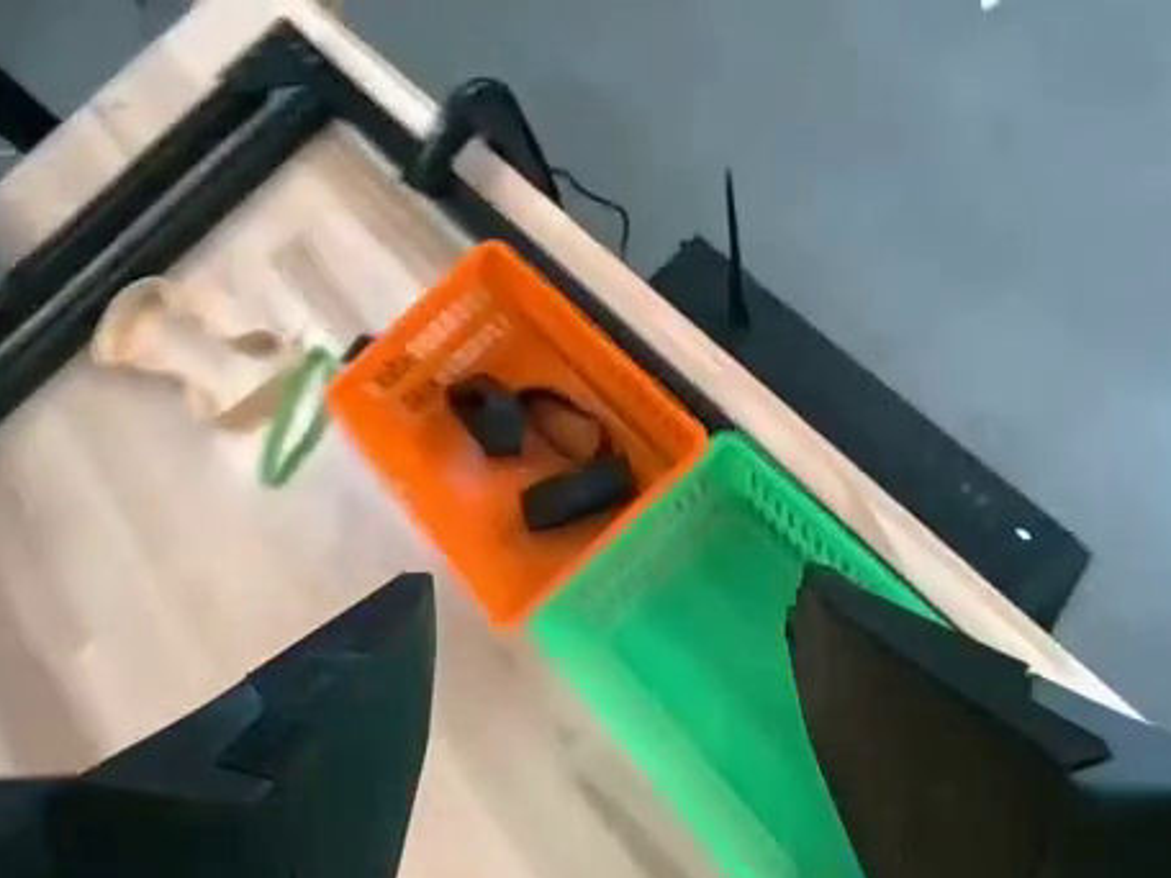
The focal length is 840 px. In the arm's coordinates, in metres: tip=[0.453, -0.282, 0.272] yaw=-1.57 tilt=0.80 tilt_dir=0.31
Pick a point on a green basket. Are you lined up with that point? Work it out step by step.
Green basket: at (658, 630)
Going straight down, the gripper lands at: (758, 747)
Gap right in the picture: about -0.039 m
Gap up in the picture: about 0.050 m
Picture right, in the arm's axes = (cos(yaw), sin(yaw)) = (cos(-1.57), sin(-1.57)) = (0.001, -1.000)
Picture up, in the arm's axes = (-sin(yaw), cos(yaw)) = (1.000, 0.001)
Move = gap right * picture right + gap up * picture up = -0.039 * (0.001, -1.000) + 0.050 * (1.000, 0.001) = (0.050, 0.039) m
Goal = tip + move = (0.453, -0.282) + (0.050, 0.039) = (0.503, -0.243) m
Distance to move = sqrt(0.050^2 + 0.039^2) = 0.063 m
Lined up (within 0.02 m)? 0.063 >= 0.02, so no
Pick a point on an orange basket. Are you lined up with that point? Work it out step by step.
Orange basket: at (496, 324)
Going straight down, the gripper lands at: (758, 747)
Gap right in the picture: about -0.110 m
Gap up in the picture: about 0.204 m
Picture right, in the arm's axes = (cos(yaw), sin(yaw)) = (cos(-1.57), sin(-1.57)) = (0.001, -1.000)
Picture up, in the arm's axes = (-sin(yaw), cos(yaw)) = (1.000, 0.001)
Move = gap right * picture right + gap up * picture up = -0.110 * (0.001, -1.000) + 0.204 * (1.000, 0.001) = (0.204, 0.110) m
Goal = tip + move = (0.453, -0.282) + (0.204, 0.110) = (0.657, -0.172) m
Distance to move = sqrt(0.204^2 + 0.110^2) = 0.232 m
Lined up (within 0.02 m)? 0.232 >= 0.02, so no
